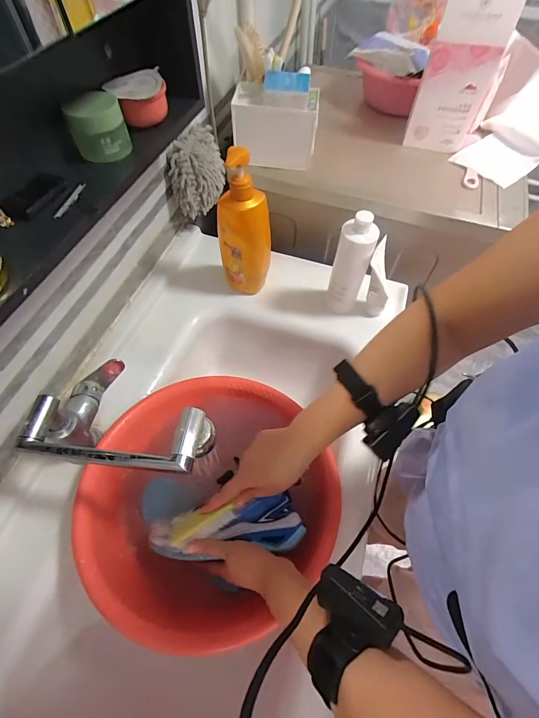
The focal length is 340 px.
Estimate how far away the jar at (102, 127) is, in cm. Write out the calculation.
Opposite edges: (86, 93), (110, 163)
Physical size ≈ 8.7 cm
Apparent size = √((110 - 86)² + (163 - 93)²) = 74 px
Distance = focal length · physical size / apparent size = 340 · 8.7 / 74 = 40.0 cm
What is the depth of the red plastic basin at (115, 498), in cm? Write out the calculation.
Opposite edges: (201, 377), (201, 656)
Physical size ≈ 41.0 cm
Apparent size = 656 - 377 = 279 px
Distance = focal length · physical size / apparent size = 340 · 41.0 / 279 = 50.0 cm
